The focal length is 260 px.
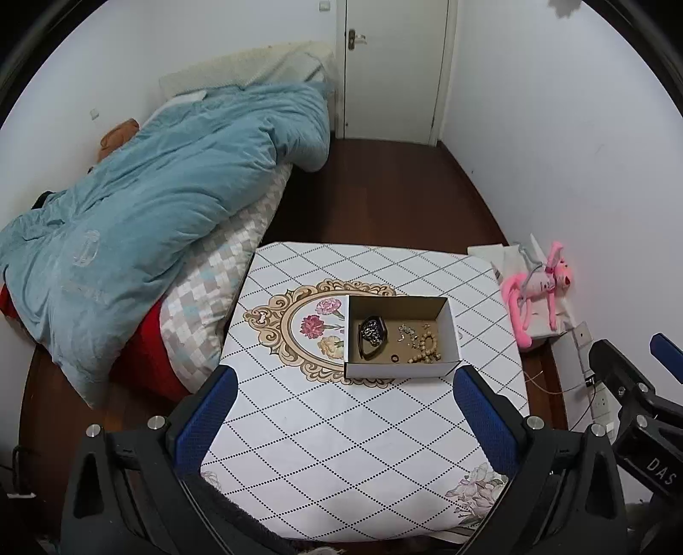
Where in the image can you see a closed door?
(397, 64)

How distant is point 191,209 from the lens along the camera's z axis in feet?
1.487

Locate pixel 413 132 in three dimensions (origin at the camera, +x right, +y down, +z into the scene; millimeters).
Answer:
(624, -1415, 1998)

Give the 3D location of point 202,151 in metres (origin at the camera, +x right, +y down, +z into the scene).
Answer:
(-0.394, -0.385, 0.575)

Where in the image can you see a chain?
(372, 335)

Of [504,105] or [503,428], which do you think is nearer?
[503,428]

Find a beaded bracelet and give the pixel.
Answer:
[427,346]

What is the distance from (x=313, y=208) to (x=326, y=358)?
3.748 feet

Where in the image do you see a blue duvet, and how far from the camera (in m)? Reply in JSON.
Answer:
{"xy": [162, 205], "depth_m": 0.414}

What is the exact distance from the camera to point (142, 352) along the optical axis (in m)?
0.412

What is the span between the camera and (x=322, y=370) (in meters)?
0.420

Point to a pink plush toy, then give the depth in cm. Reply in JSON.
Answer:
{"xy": [537, 290], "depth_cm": 77.3}

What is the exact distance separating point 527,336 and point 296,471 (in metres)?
0.740

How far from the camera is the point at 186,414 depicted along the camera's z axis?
7.0 centimetres

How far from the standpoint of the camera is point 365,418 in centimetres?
37.2

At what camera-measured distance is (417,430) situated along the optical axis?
358 millimetres

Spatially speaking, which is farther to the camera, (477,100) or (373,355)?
(477,100)

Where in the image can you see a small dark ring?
[395, 358]

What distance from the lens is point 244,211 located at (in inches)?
25.43

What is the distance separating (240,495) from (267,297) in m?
0.373

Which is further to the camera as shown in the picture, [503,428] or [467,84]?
[467,84]

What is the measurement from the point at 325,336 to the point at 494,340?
331 millimetres

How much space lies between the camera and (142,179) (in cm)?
64.8
